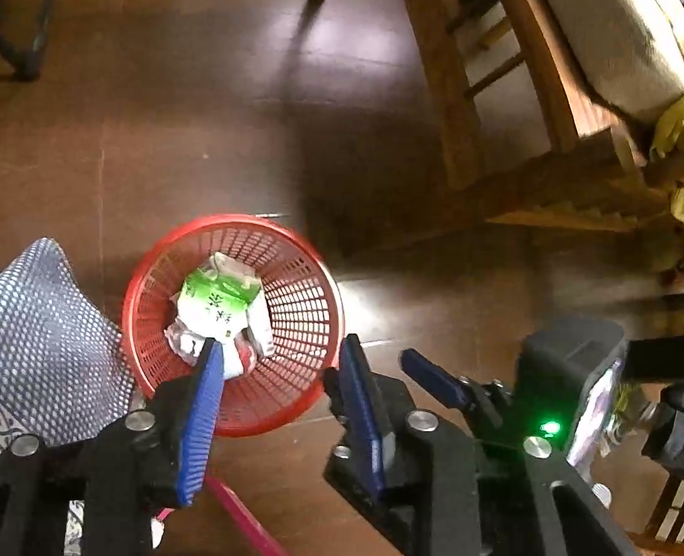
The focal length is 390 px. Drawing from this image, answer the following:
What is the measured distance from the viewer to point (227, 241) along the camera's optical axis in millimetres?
385

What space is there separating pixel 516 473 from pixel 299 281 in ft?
1.159

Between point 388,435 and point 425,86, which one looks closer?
point 388,435

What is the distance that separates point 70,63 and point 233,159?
0.324 m

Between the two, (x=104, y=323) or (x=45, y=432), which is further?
(x=104, y=323)

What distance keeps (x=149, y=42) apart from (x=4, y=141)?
28.3cm

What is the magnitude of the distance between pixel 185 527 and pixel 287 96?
687mm

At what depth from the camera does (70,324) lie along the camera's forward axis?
0.879ft

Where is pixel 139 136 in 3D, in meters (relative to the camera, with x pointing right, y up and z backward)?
(-0.285, 0.202, -0.474)

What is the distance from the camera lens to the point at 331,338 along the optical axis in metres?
0.378

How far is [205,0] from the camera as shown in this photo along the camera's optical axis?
0.531 metres

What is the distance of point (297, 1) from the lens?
60.7 centimetres

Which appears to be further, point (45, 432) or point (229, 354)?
point (229, 354)

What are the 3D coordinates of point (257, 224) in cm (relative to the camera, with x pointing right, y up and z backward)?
(-7.8, 5.0, -35.3)

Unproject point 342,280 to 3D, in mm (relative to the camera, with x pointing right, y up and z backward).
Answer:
(0, -4, -578)

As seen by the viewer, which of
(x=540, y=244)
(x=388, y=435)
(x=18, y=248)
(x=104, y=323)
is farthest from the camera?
(x=540, y=244)

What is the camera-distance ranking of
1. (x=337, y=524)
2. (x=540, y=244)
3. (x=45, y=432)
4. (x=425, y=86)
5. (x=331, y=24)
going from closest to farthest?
(x=45, y=432)
(x=337, y=524)
(x=331, y=24)
(x=425, y=86)
(x=540, y=244)

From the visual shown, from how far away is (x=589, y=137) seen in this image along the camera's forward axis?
20.4cm

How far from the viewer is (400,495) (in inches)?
2.56

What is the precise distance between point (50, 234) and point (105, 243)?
0.084 meters

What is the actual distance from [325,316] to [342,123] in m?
0.369

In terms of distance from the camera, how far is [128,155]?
46.7cm

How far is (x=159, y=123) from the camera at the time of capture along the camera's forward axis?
0.488 m
